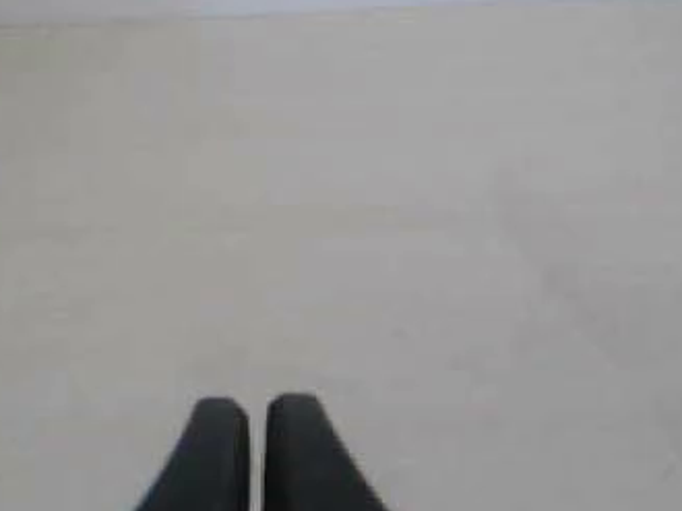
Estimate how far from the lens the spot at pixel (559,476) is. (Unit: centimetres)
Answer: Looks like 34.1 centimetres.
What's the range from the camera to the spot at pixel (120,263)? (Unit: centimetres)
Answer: The depth is 43.5 centimetres.
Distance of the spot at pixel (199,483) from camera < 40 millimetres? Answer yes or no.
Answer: No
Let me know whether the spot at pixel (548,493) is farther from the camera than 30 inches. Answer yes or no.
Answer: No
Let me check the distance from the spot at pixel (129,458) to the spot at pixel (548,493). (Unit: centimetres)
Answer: Around 13.7 centimetres.
